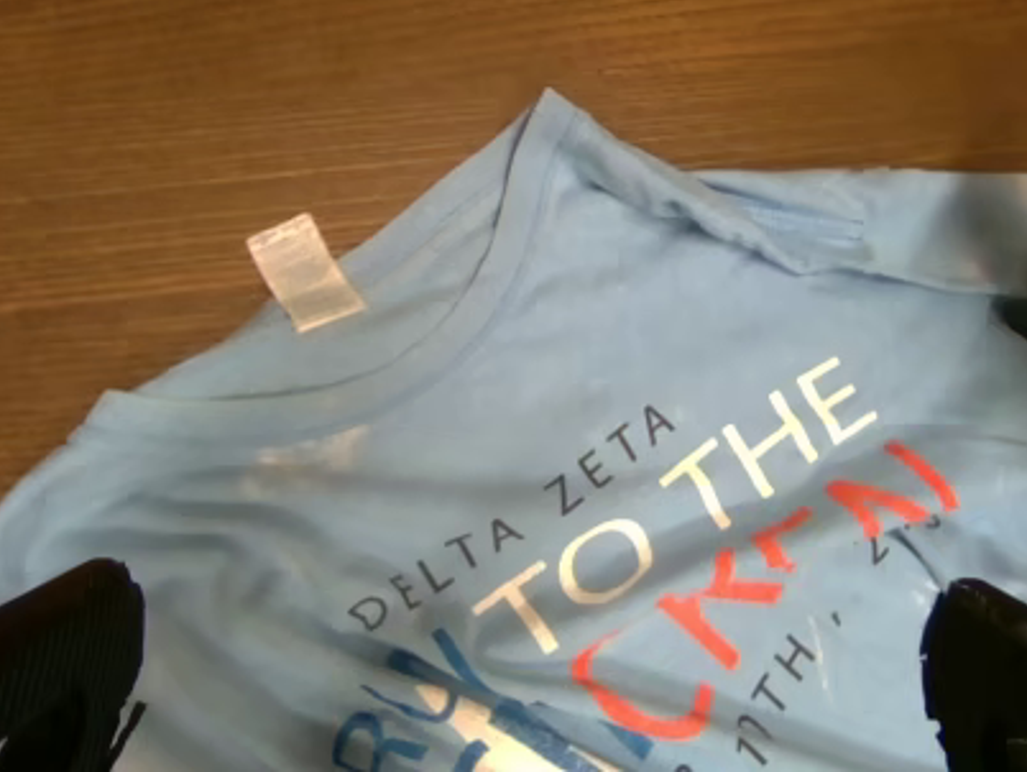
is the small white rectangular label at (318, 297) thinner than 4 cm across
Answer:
yes
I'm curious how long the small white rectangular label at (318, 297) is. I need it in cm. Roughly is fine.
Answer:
4 cm
